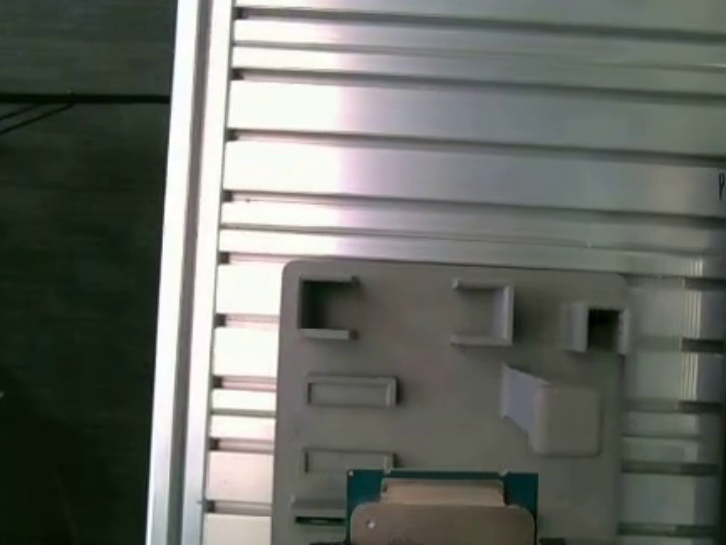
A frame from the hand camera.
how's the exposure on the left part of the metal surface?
Blown out, strong glare
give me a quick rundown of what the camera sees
A grey plate with raised brackets and slots sits on a grooved silver metal surface. At the bottom edge there's a chip-like part with a green board and a metal lid, partly cut off by the frame. The left side is a dark background beyond the metal edge.
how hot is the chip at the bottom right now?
Can't tell from a photo
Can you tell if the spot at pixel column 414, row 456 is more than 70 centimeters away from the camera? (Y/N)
N
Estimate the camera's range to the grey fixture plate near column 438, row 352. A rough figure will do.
about 42 centimeters
